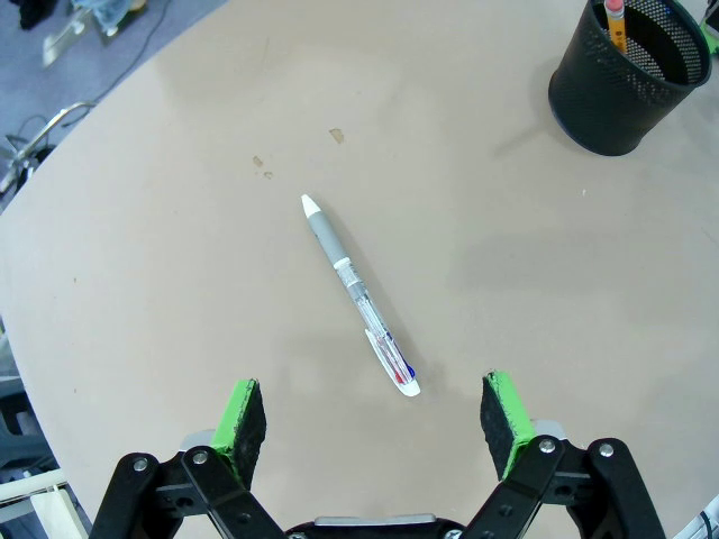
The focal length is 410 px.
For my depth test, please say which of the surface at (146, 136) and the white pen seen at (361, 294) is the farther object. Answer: surface at (146, 136)
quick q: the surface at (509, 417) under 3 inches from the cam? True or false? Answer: false
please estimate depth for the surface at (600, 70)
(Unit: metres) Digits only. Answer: 0.170
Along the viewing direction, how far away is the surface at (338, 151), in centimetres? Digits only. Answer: 26.3
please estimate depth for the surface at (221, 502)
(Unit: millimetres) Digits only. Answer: 78
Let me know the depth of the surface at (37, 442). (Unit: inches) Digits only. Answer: 35.7
